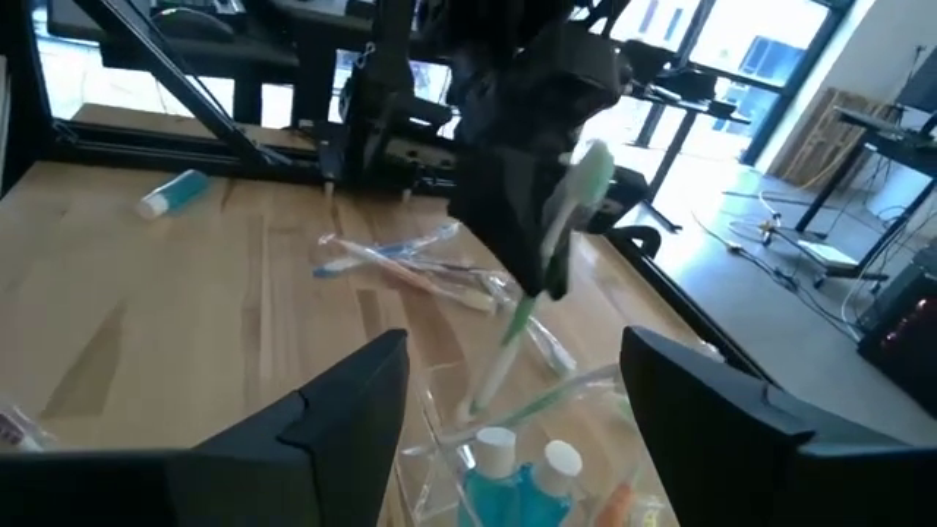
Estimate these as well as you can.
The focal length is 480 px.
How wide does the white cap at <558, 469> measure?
1.8 cm.
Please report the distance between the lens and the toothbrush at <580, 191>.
26.0 cm.
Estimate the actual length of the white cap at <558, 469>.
2.7 cm.
